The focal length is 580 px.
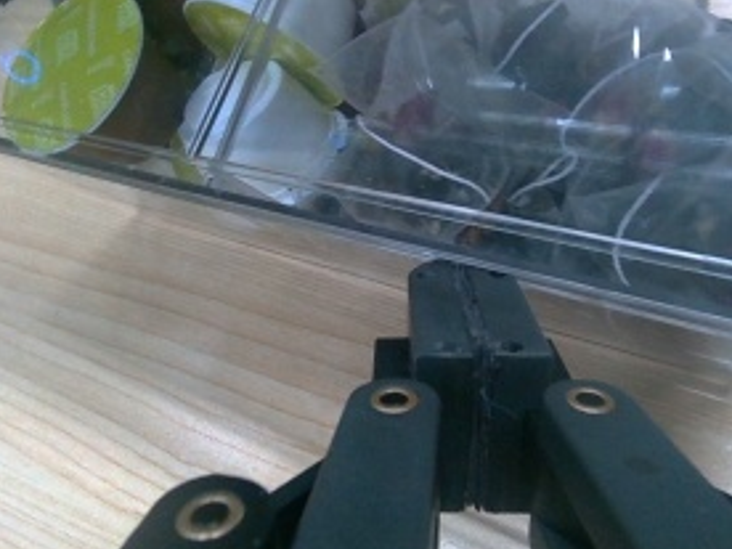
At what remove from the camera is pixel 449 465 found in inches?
3.19

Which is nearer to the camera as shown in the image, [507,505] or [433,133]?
[507,505]

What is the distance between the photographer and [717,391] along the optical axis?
15.4 centimetres

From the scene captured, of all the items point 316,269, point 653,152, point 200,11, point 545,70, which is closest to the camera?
point 653,152

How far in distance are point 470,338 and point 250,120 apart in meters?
0.11

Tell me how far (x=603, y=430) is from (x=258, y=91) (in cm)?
13.6

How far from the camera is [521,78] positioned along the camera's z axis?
14.4cm

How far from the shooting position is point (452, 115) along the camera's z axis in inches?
5.32

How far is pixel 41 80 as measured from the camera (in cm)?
17.2

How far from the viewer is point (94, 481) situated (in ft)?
0.61

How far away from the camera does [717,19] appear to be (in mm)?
134

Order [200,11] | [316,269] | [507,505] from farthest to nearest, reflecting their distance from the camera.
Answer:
1. [316,269]
2. [200,11]
3. [507,505]

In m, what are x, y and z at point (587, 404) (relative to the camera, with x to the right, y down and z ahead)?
(0.028, 0.016, 0.071)

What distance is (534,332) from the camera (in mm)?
84

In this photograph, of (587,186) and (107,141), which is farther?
(107,141)

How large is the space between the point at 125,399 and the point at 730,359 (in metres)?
0.19

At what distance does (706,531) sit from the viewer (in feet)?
0.16

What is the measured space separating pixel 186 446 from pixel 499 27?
0.513 ft

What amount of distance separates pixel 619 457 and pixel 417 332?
3.5cm

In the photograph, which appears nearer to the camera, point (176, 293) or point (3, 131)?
point (3, 131)

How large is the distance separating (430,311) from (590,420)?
0.107ft

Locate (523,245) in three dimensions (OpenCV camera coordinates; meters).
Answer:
(0.031, -0.006, 0.111)

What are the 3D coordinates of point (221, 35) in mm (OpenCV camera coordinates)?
(-43, -71, 175)
